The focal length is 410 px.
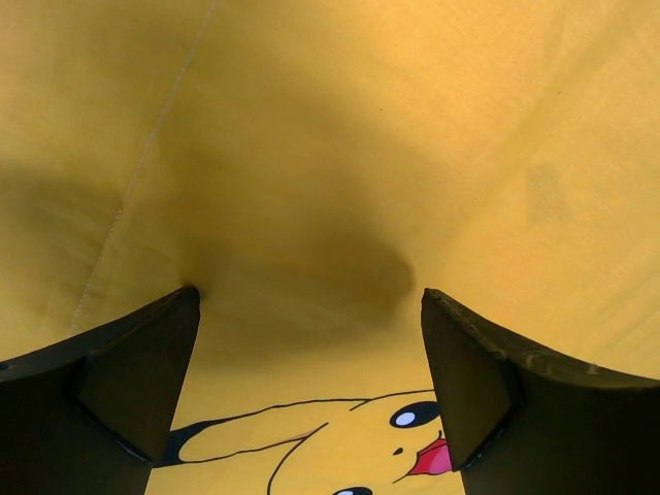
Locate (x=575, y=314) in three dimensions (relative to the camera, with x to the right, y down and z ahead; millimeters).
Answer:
(124, 30, 195)

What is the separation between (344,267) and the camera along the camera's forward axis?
6.01 inches

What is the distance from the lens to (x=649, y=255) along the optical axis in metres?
0.182

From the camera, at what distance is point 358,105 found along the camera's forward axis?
120 millimetres

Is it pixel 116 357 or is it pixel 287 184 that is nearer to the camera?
pixel 116 357

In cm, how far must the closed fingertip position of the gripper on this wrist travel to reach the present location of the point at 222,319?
3.5

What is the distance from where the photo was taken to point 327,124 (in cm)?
12.1

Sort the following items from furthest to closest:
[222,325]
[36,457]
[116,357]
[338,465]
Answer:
[338,465]
[222,325]
[116,357]
[36,457]

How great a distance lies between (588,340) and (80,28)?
249 mm

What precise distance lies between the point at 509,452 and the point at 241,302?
0.103 meters

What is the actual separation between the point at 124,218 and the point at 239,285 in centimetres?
4.5

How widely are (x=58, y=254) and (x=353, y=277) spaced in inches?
3.99

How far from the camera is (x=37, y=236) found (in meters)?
0.125

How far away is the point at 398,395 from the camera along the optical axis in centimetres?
20.5

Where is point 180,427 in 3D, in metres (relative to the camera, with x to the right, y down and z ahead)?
(-0.066, 0.083, 0.188)

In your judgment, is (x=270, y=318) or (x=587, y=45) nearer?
(x=587, y=45)

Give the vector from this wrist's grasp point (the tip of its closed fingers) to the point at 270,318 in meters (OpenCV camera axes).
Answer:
(-0.015, 0.010, 0.011)

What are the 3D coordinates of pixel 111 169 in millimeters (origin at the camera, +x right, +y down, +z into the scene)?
(-62, -24, 118)

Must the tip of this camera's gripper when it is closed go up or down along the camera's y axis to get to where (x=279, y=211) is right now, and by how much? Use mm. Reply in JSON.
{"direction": "up", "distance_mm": 30}

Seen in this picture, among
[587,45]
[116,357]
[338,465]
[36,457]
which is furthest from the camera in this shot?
[338,465]

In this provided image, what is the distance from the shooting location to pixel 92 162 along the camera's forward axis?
0.116 metres

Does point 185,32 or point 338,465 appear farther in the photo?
point 338,465

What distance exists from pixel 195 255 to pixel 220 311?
2.7cm

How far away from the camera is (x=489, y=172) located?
0.464 feet

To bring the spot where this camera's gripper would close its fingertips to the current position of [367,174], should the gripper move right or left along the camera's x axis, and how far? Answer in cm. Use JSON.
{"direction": "right", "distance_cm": 2.0}

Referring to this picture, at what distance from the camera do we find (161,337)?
0.117 m

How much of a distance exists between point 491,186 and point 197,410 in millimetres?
157
